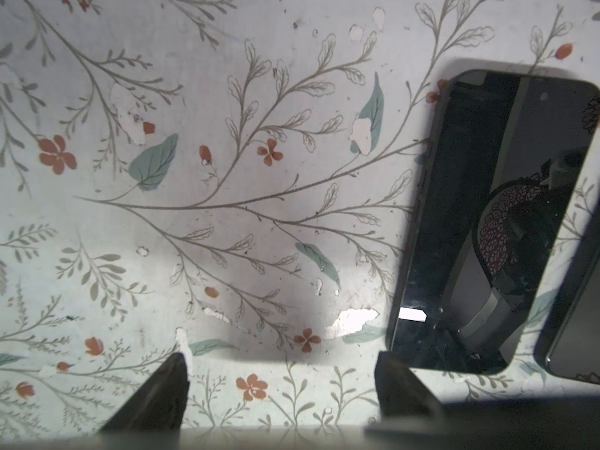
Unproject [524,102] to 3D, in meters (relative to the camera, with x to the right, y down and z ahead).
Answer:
(0.103, -0.053, 0.123)

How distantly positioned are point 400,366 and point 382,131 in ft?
0.320

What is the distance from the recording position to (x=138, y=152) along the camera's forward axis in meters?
0.123

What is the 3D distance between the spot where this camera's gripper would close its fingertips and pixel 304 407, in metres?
0.089

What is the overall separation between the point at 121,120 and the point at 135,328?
10.9 centimetres

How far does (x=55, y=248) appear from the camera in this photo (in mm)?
131

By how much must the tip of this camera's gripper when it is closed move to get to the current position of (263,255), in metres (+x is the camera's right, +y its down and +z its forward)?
(-0.014, -0.034, 0.044)

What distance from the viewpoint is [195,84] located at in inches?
4.65

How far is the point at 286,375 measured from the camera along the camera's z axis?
0.156 m

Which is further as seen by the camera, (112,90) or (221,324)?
(221,324)

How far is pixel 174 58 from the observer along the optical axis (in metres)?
0.115

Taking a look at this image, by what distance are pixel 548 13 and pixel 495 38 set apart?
2.4 cm

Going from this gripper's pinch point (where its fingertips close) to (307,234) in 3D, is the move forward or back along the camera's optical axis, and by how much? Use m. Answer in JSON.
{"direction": "forward", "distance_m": 0.043}

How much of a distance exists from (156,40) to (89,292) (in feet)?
0.431

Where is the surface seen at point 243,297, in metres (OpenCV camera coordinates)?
(-0.033, 0.039, 0.143)

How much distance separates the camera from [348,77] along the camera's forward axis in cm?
12.2

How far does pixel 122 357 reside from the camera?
0.147 meters

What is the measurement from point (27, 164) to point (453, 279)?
0.232m

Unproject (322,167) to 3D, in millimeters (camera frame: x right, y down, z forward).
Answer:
(11, -28, 130)

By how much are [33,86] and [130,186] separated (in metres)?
0.062

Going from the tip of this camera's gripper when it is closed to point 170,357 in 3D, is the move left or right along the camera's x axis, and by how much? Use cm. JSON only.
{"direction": "left", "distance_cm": 3.9}

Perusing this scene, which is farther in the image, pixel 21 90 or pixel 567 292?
pixel 567 292

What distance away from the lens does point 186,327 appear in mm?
145

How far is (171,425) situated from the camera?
0.079 m
